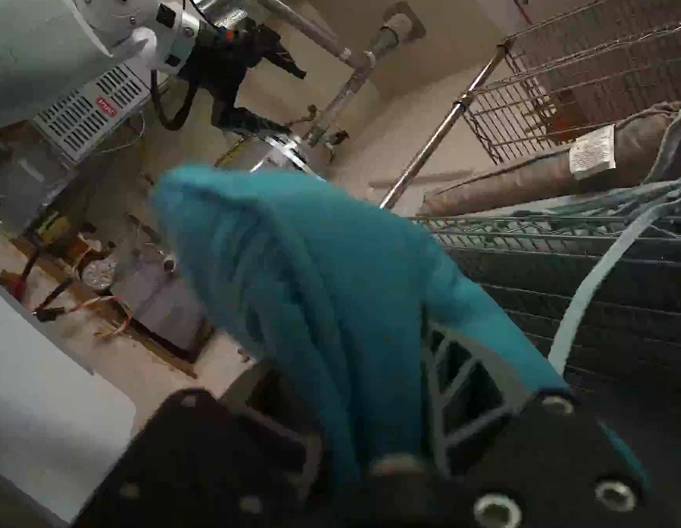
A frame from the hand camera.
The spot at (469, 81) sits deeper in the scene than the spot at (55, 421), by one hundred seventy-eight centimetres.
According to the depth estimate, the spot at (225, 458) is seven centimetres from the camera.
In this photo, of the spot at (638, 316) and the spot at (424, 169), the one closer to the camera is the spot at (638, 316).
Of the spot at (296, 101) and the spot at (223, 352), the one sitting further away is the spot at (296, 101).
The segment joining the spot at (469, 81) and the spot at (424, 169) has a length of ninety-two centimetres.
